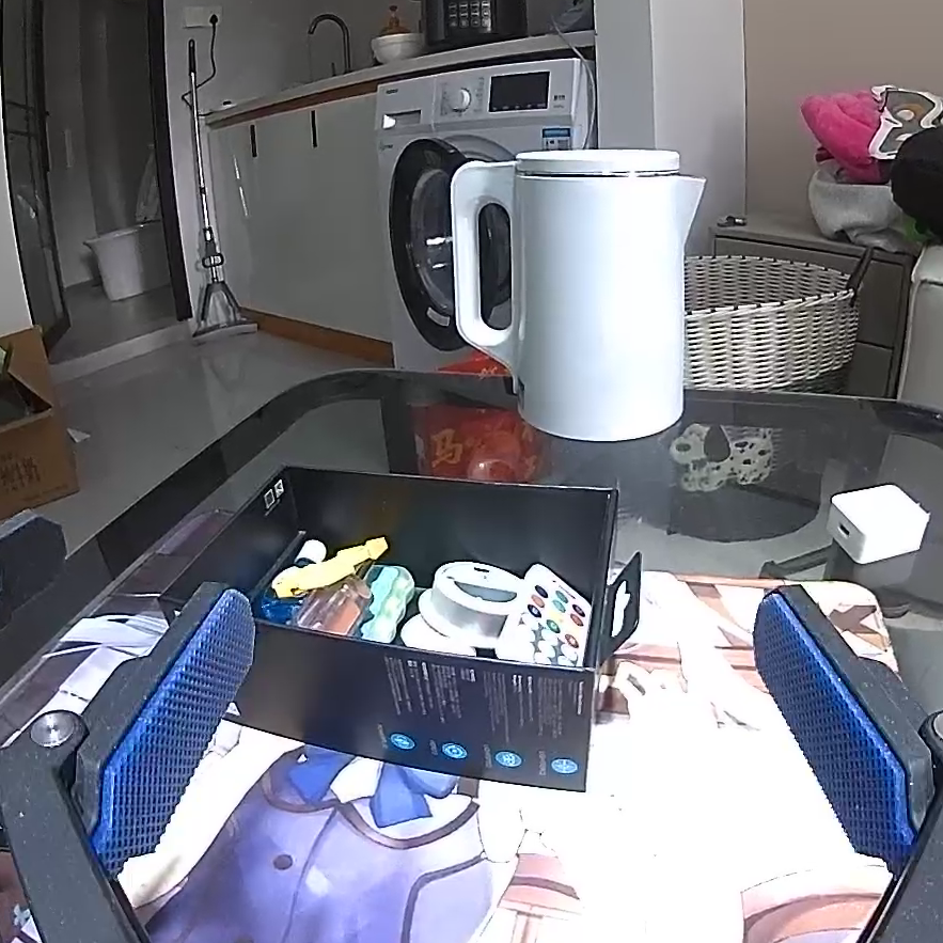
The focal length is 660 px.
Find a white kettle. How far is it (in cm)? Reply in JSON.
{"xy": [590, 342], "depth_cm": 49.6}
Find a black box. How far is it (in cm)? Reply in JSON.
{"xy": [483, 718], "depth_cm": 22.1}
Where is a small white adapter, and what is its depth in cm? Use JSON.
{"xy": [875, 524], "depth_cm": 34.7}
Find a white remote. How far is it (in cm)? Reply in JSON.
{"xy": [548, 631], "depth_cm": 27.8}
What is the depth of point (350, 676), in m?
0.23
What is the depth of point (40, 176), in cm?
219.3
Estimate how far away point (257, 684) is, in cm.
24.2
